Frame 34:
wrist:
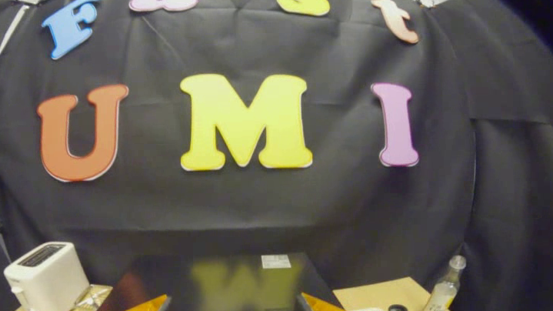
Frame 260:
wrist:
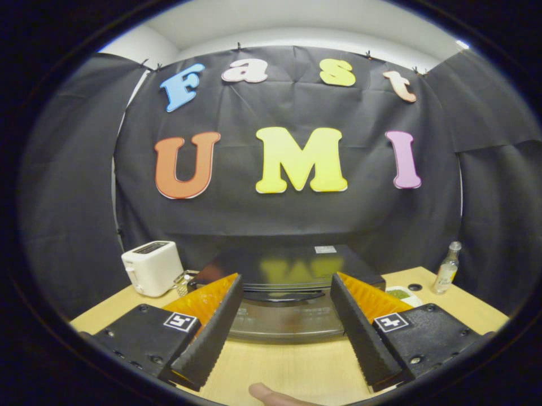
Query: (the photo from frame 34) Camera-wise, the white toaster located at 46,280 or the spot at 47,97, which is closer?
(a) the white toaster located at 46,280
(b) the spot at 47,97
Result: (a)
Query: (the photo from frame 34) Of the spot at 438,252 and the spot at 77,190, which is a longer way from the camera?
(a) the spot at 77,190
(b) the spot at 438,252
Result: (b)
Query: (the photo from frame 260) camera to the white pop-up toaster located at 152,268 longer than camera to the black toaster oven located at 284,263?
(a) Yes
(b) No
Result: (a)
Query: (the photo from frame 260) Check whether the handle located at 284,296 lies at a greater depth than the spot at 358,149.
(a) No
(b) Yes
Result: (a)
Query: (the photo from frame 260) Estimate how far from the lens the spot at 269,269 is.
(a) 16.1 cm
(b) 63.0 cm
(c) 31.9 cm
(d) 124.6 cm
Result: (c)
